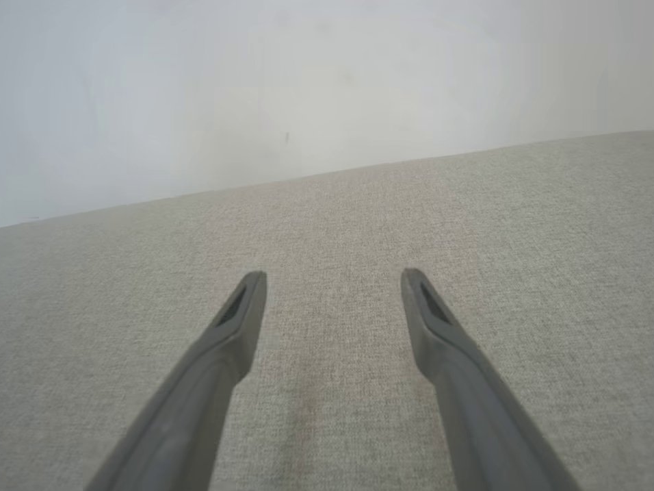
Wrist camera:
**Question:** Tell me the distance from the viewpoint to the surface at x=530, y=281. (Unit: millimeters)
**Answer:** roughly 170 mm

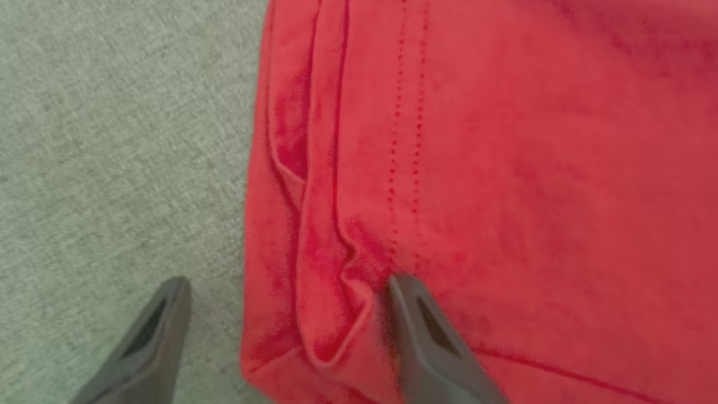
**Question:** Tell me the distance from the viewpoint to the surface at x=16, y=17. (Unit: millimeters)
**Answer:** roughly 112 mm

